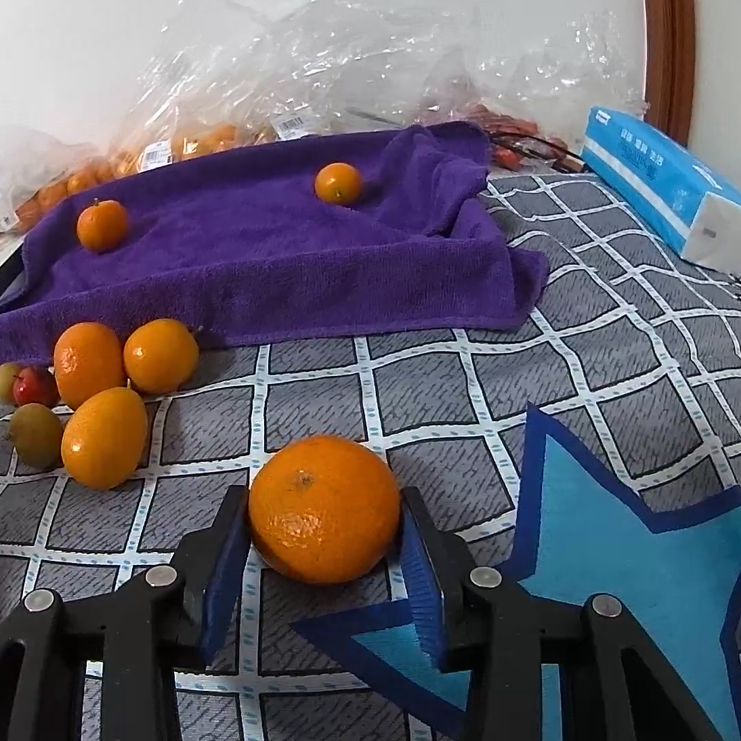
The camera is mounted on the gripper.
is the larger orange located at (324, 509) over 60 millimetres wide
No.
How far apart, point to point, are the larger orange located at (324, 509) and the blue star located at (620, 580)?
Roughly 93 millimetres in a straight line.
